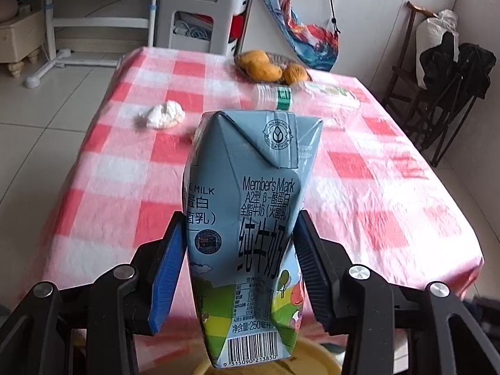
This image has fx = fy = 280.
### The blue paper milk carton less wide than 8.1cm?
yes

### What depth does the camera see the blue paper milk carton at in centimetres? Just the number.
10.3

